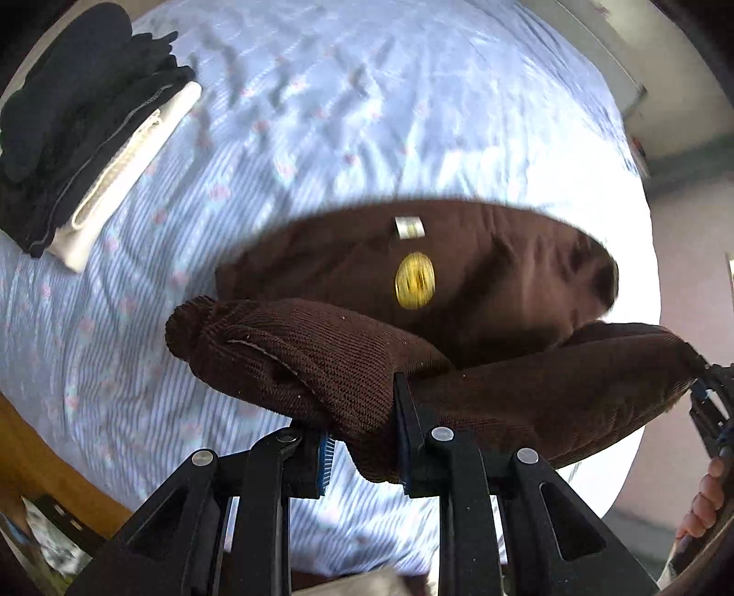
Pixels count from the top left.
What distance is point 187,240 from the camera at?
20.7 centimetres

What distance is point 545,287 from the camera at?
25.5 centimetres

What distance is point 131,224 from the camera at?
19.1 centimetres

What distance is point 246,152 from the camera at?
22.4 centimetres

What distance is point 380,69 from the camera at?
27.5 centimetres

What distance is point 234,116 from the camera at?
22.3 centimetres

